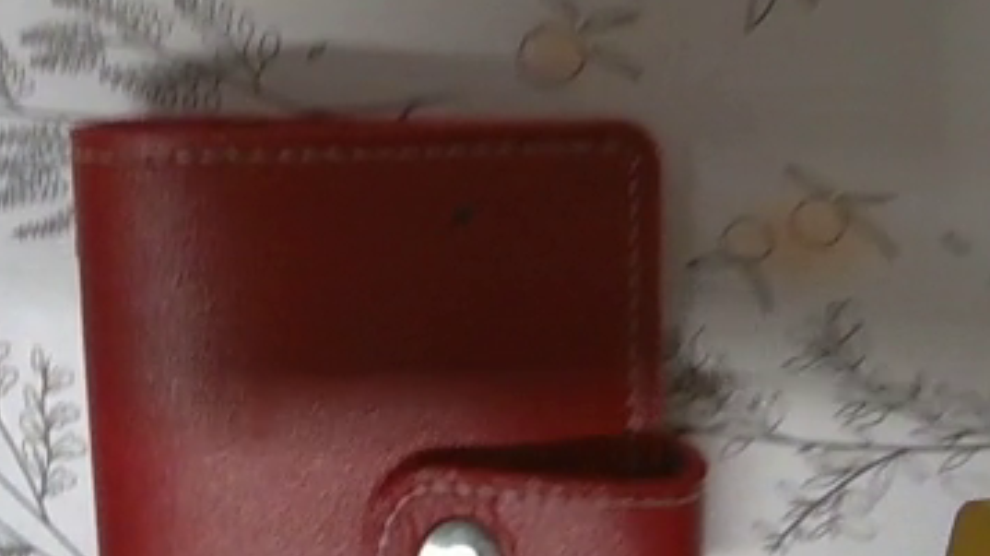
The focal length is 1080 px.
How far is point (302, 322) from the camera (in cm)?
13.3
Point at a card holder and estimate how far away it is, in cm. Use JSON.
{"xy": [363, 396], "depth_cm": 13.4}
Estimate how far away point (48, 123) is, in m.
0.152
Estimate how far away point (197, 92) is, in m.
0.149
